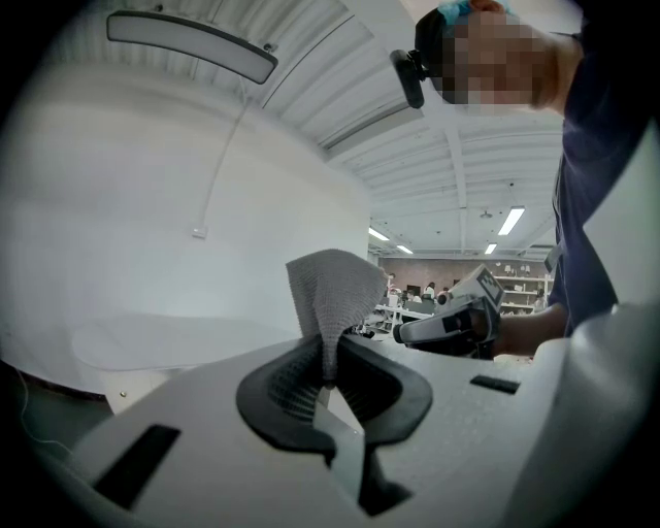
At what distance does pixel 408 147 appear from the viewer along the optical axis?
131.3cm

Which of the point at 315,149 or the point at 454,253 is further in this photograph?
the point at 454,253

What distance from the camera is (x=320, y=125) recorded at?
120.6 cm

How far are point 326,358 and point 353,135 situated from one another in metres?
1.784

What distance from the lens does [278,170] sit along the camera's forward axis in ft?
3.706

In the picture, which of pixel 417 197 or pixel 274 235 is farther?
pixel 417 197

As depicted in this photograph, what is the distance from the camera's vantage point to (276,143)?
1.089 metres

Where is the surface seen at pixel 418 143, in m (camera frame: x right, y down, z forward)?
(0.897, -1.203, 1.228)

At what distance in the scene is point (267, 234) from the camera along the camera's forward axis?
110.8cm

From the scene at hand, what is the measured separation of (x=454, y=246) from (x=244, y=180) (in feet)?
18.392

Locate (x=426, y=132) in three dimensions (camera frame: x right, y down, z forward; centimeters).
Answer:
(91.2, -122.6, 107.2)

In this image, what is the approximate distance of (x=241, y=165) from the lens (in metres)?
0.911

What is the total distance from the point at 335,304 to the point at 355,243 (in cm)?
189.8

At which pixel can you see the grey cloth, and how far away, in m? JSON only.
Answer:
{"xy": [335, 293], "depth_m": 0.106}

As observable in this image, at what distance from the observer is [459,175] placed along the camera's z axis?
1395 mm

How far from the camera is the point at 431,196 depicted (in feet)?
6.774

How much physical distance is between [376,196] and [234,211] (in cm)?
214.2

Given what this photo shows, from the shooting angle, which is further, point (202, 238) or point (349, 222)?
point (349, 222)
